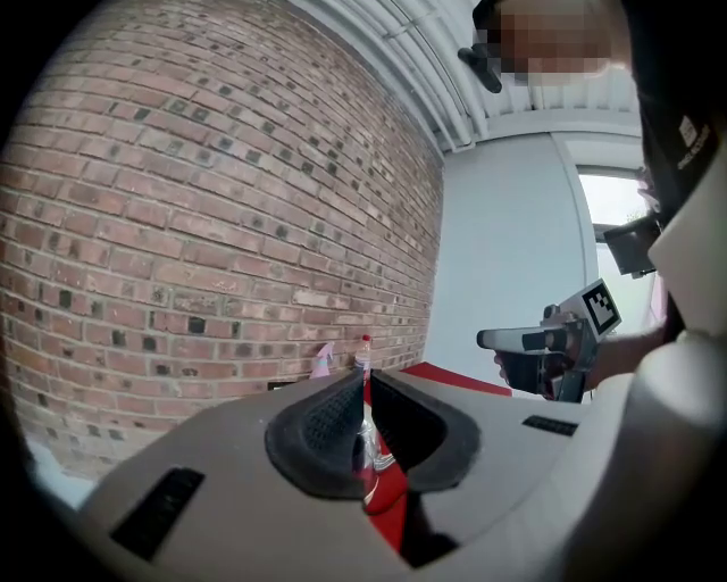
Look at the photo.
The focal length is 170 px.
depth reading for point (354, 209):
64.1 cm
farther object (point (467, 188) | point (372, 165)):
Point (467, 188)
point (294, 234) observed depth:
47.9 cm
camera depth of point (244, 174):
34.8 cm
distance camera to point (461, 247):
119.1 cm
